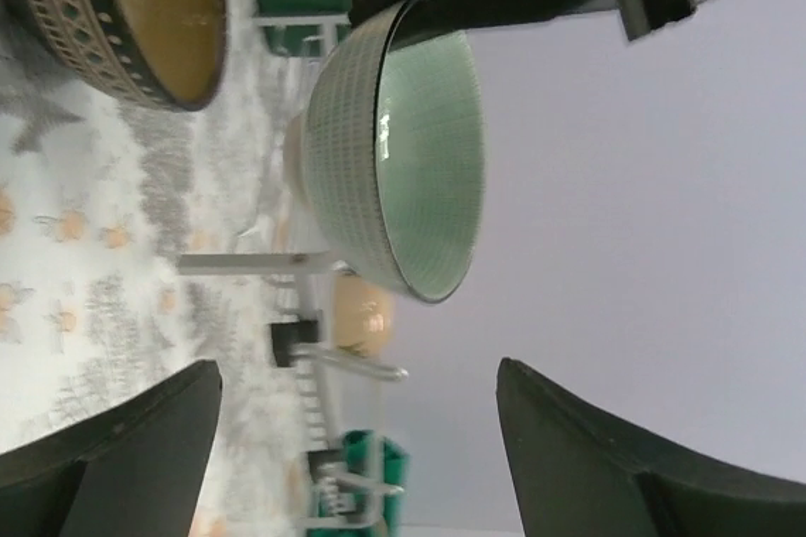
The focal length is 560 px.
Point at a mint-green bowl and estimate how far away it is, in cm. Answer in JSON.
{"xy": [392, 144], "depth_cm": 24.9}
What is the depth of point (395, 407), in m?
0.873
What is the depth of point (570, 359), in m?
0.799
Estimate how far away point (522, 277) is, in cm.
77.1
